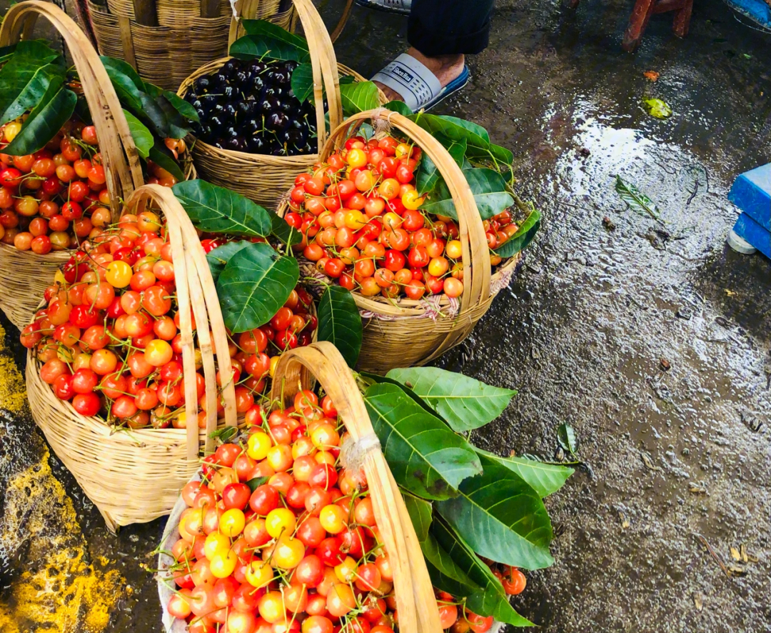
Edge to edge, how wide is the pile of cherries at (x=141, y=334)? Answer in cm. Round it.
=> 24 cm
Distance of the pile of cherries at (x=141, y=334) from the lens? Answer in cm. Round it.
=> 74 cm
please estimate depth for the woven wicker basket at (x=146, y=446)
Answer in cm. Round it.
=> 73 cm
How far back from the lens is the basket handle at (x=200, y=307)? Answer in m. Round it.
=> 0.68 m
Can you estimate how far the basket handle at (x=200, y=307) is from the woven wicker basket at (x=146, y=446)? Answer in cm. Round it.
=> 14 cm
